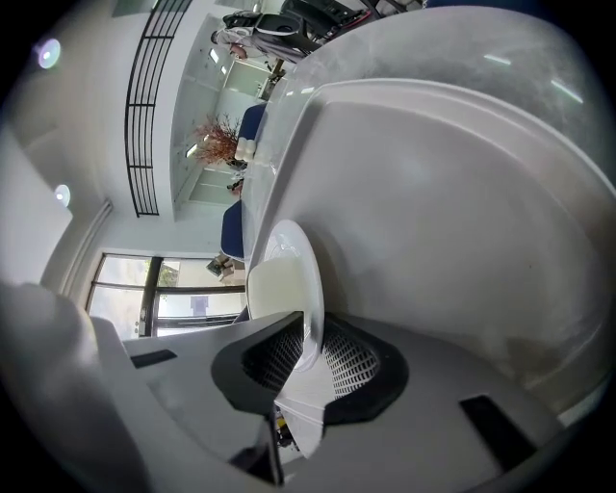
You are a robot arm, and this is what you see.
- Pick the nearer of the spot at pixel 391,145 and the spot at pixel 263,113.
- Closer: the spot at pixel 391,145
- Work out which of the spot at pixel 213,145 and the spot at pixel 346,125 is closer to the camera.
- The spot at pixel 346,125 is in front.
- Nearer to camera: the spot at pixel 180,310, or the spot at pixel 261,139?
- The spot at pixel 261,139 sits closer.
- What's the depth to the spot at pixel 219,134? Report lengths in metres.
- About 0.416 metres from the camera.
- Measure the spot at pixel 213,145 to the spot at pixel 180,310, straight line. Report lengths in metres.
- The distance is about 3.707 metres.
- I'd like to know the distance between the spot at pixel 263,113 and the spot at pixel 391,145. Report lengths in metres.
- I get 0.835 metres.
